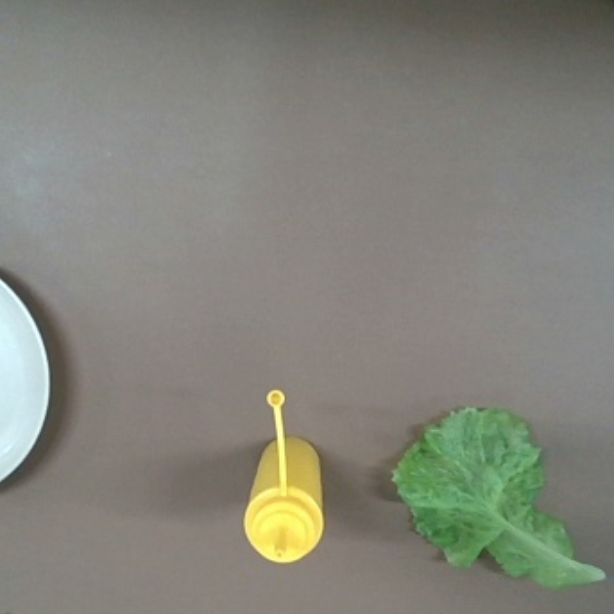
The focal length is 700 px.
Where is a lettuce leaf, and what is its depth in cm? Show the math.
Location: (480, 494)
Edges: (441, 419), (522, 576)
Apparent size = √((522 − 441)² + (576 − 419)²) = 177 px
Actual size ≈ 13.8 cm
Distance from the camera = focal length × actual size ÷ apparent size = 700 × 13.8 ÷ 177 = 54.6 cm
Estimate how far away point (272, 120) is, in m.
0.515
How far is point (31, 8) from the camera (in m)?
0.513
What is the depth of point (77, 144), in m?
0.526
